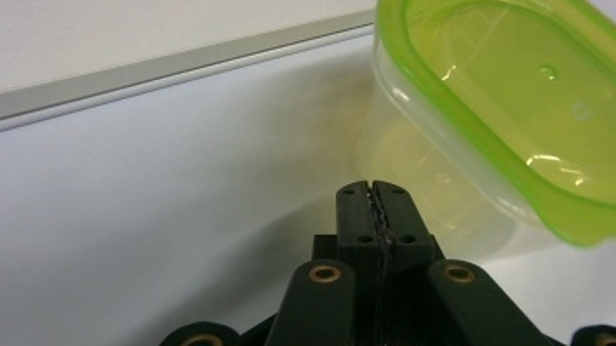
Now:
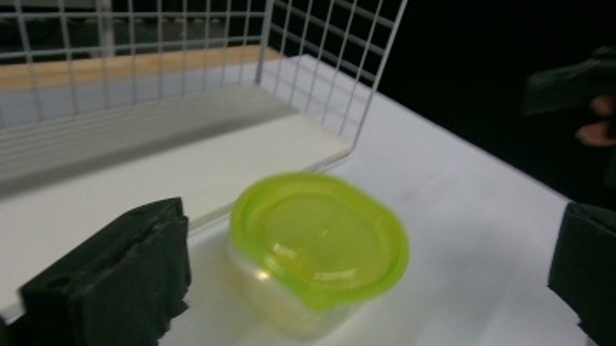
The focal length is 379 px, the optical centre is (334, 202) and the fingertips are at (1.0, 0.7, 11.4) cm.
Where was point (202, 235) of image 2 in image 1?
[292, 62]
